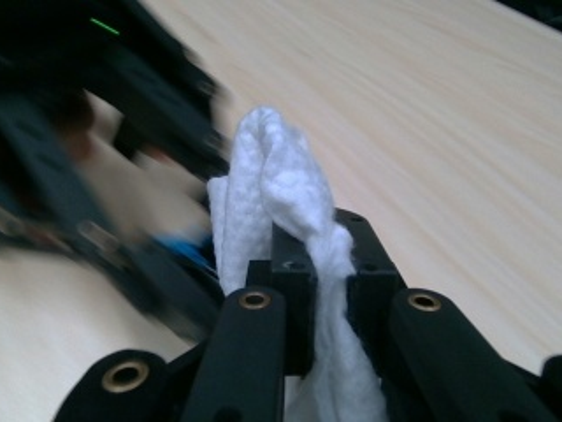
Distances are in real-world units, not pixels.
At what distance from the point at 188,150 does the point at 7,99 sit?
5.5 centimetres

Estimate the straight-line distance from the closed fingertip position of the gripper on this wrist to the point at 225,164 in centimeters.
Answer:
4.6

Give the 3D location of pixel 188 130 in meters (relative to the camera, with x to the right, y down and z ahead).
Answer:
(-0.032, -0.028, 0.132)

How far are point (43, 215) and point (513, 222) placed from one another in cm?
23.2

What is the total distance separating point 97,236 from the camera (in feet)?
0.332

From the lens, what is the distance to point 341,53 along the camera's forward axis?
320 mm

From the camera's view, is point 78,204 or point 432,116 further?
point 432,116

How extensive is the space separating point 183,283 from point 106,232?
0.026m

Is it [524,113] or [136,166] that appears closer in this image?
[136,166]

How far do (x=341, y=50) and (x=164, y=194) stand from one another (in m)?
0.206

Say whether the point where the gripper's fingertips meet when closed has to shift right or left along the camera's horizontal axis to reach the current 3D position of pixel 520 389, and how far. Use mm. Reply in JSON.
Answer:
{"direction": "right", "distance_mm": 23}

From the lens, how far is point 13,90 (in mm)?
107

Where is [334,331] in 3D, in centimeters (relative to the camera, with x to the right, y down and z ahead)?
(1.1, 2.5, 8.0)

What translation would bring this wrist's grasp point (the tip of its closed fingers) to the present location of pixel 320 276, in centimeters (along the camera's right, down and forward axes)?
(0.0, 0.8, -2.9)

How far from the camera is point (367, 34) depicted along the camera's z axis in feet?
1.133

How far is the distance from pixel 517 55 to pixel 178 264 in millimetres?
372

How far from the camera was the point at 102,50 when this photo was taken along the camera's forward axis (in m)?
0.123

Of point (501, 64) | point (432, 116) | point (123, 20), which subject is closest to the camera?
point (123, 20)

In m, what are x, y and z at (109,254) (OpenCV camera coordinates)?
(-0.047, 0.012, 0.105)

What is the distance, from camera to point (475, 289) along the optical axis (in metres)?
0.191

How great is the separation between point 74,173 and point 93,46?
0.148 feet

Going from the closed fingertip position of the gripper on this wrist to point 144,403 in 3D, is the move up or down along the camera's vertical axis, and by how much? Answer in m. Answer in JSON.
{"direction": "down", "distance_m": 0.019}

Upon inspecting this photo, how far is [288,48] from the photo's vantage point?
12.55 inches

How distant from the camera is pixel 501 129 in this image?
274 mm

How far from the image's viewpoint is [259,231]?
10.1cm

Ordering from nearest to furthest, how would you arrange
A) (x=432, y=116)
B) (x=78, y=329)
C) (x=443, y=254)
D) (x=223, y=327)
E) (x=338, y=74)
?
1. (x=223, y=327)
2. (x=78, y=329)
3. (x=443, y=254)
4. (x=432, y=116)
5. (x=338, y=74)

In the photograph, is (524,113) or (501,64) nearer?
(524,113)
